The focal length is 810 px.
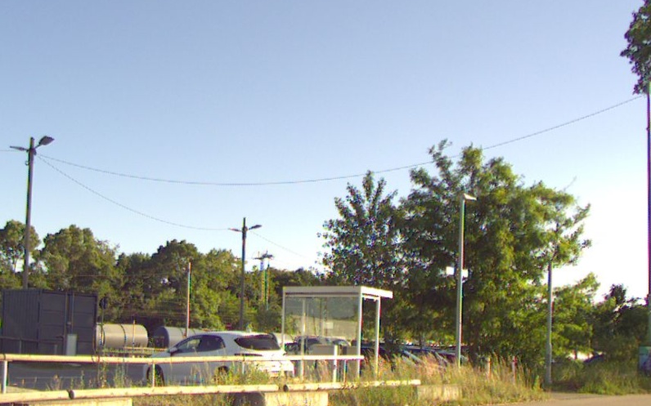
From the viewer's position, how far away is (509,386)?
17.6 metres

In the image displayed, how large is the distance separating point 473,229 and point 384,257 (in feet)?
8.40

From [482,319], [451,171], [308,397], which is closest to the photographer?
[308,397]

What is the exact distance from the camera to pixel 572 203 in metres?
25.4

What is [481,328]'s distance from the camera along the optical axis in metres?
26.1

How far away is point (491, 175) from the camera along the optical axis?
26.1 m

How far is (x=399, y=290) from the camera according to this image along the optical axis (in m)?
24.9

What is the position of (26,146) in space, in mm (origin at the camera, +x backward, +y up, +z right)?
(-30875, 2241, -11718)

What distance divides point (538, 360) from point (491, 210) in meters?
4.33

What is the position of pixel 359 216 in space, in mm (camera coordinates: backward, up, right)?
(-24664, -391, 960)

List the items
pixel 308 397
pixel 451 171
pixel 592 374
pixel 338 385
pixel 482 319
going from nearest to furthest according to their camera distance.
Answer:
pixel 308 397
pixel 338 385
pixel 592 374
pixel 482 319
pixel 451 171

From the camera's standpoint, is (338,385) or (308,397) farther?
(338,385)

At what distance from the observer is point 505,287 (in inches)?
1029

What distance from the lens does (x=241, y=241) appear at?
48.7 metres

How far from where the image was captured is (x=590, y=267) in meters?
26.7

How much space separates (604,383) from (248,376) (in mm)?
12771

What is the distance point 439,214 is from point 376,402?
13.4 meters

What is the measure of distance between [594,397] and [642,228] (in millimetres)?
9079

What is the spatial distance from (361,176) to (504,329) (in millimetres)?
6419

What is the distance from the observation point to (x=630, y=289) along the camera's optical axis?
54962 mm

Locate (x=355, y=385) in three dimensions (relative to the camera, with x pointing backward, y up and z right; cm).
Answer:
(-1414, -307, 52)

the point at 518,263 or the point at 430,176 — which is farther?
the point at 518,263

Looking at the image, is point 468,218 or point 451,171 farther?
point 451,171
